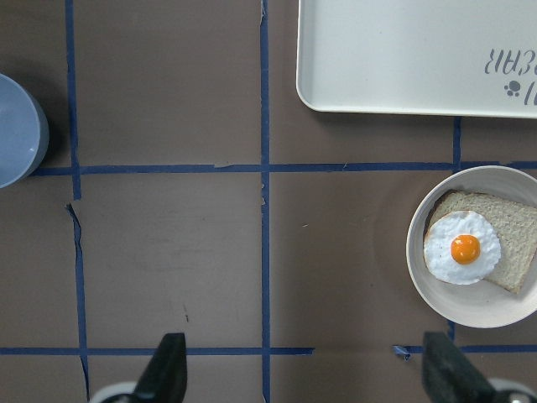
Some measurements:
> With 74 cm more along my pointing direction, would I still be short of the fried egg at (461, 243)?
No
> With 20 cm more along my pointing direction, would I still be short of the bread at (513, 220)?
Yes
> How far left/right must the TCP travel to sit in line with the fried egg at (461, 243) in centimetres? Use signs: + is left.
-21.4
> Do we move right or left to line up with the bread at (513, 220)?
right
